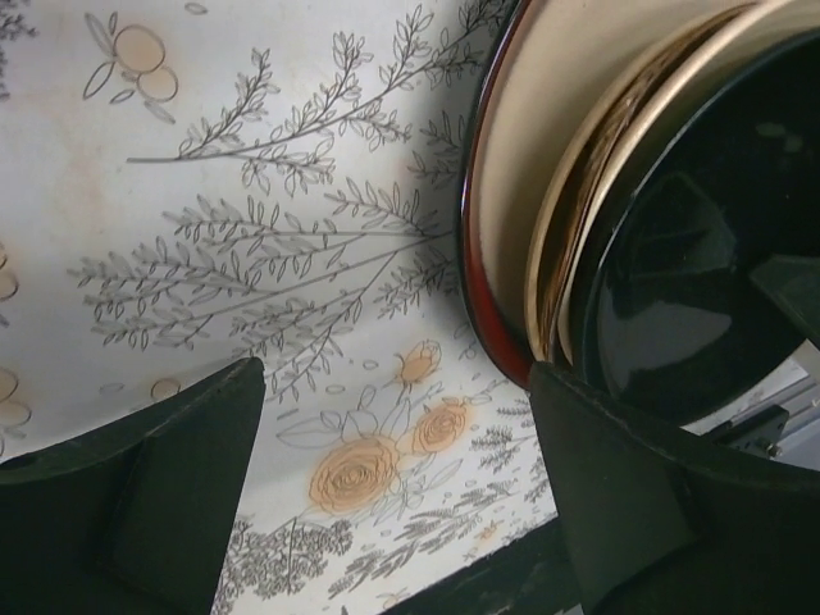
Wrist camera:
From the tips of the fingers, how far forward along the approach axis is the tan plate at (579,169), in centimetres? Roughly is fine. Roughly 5 centimetres
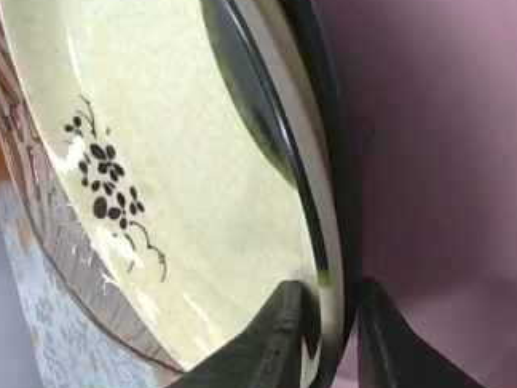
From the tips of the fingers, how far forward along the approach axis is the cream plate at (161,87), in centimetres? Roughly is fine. Roughly 6 centimetres
